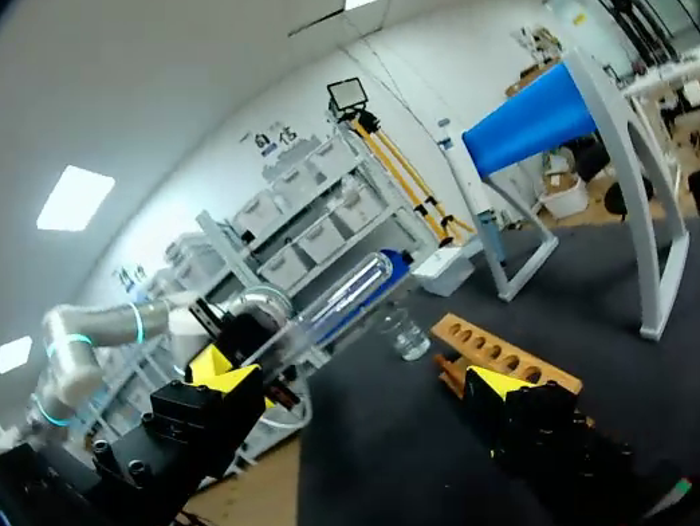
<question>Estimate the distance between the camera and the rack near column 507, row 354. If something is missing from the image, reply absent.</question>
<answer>22.0cm</answer>
